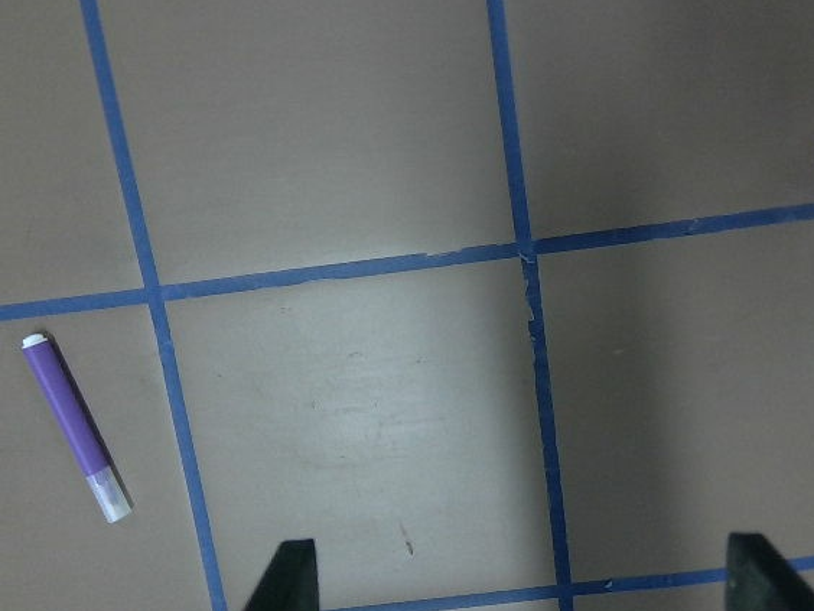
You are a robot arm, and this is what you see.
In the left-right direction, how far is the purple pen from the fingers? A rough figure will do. Probably 10 in to the left.
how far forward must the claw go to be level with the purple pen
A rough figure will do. About 11 in, forward only.
